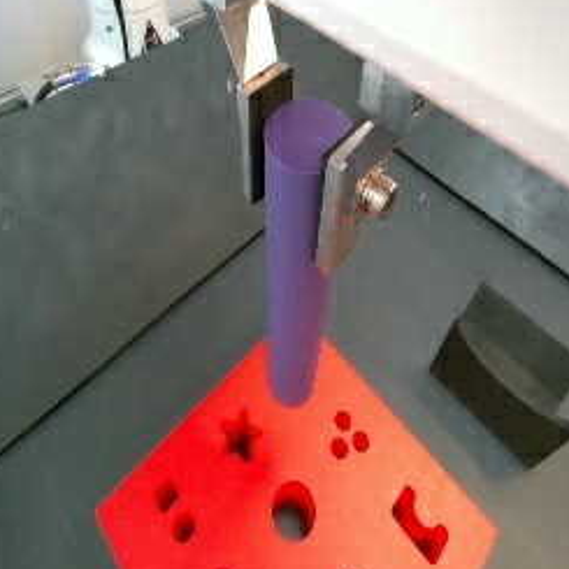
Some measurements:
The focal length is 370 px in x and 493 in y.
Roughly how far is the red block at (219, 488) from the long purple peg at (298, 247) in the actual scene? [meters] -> 0.204 meters
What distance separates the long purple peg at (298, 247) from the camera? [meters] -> 0.150 meters
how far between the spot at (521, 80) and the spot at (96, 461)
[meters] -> 0.390 meters
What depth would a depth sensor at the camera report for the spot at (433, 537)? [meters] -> 0.296 meters
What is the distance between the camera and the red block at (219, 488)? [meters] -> 0.291 meters
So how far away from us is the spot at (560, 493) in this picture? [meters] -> 0.352 meters
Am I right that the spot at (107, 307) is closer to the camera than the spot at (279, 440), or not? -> no
